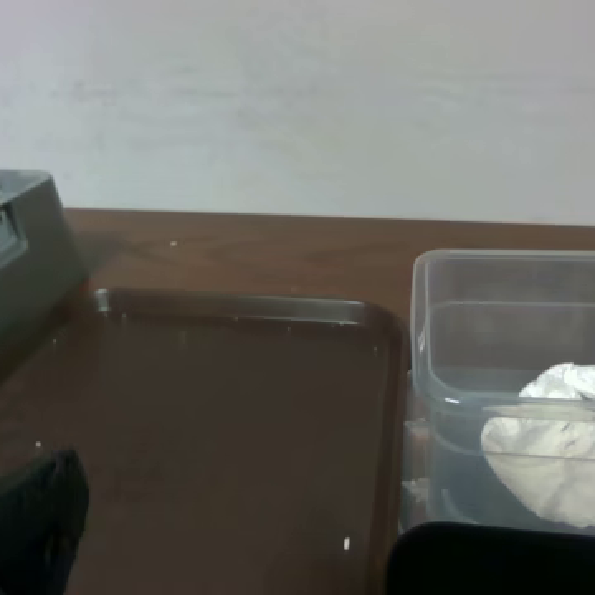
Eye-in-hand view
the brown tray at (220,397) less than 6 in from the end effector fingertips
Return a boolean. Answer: false
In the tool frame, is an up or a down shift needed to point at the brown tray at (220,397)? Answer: down
